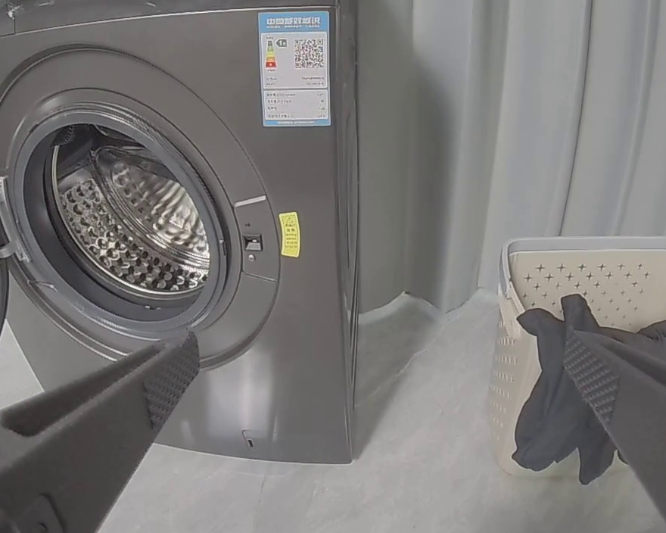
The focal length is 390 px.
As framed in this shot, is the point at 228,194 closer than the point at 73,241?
Yes

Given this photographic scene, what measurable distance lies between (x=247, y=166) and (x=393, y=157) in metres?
0.51

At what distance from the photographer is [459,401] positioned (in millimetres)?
808

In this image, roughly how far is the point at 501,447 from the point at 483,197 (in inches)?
21.41

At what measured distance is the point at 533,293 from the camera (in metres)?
0.69

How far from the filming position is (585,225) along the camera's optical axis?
0.88 m

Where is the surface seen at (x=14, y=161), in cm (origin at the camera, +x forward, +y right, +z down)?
(43.9, -42.8, -10.7)

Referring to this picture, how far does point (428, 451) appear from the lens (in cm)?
72.3

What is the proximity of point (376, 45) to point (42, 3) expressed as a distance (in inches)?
22.30

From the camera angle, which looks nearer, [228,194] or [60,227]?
[228,194]

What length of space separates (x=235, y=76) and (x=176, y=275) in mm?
415

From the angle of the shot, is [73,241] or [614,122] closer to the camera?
[73,241]

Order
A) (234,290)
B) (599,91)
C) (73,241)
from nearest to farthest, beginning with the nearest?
(234,290), (73,241), (599,91)

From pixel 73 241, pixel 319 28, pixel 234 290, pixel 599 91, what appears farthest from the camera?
pixel 599 91

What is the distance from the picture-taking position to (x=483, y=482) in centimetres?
65.3

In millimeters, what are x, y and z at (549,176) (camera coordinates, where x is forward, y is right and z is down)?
(786, 482, -180)

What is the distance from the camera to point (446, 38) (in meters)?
0.67

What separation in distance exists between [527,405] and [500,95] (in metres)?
0.64

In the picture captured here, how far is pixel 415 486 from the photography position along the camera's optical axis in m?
0.67

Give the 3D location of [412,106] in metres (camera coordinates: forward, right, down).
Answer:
(0.792, 0.171, -0.341)

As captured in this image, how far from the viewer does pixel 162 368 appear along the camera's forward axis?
98 mm

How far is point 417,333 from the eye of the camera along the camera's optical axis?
39.09 inches

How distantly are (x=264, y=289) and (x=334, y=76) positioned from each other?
0.27m
